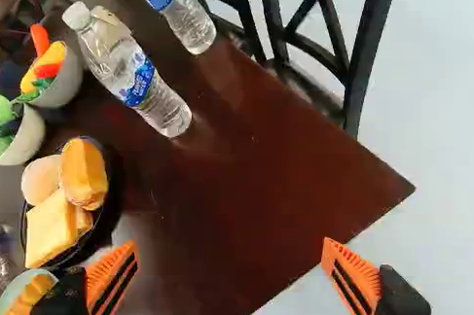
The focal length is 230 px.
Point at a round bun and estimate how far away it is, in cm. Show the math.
Position in the image: (41, 179)
Edges: (40, 158), (40, 203)
Size in pixels = 203 - 158 = 45 px
True size ≈ 8.6 cm
Depth = focal length * true size / size in pixels = 230 * 8.6 / 45 = 44.0 cm
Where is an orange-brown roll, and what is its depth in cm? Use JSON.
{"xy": [85, 173], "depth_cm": 38.1}
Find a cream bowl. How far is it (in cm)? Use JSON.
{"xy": [28, 140], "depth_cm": 52.8}
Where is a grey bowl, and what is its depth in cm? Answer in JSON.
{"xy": [63, 88], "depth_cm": 52.5}
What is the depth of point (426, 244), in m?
0.811
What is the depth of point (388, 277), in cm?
12.3
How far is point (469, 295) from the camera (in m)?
0.730
